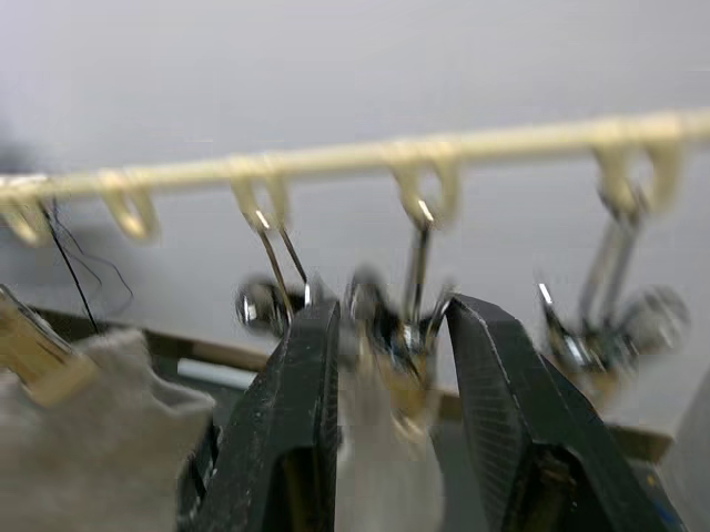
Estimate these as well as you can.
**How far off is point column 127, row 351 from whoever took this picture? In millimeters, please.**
193

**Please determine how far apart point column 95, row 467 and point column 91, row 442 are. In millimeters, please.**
14

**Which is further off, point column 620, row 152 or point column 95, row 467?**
point column 95, row 467

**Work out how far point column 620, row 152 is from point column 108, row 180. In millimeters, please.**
139

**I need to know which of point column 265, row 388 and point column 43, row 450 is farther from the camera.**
point column 43, row 450

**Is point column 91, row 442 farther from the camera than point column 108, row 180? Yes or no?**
Yes

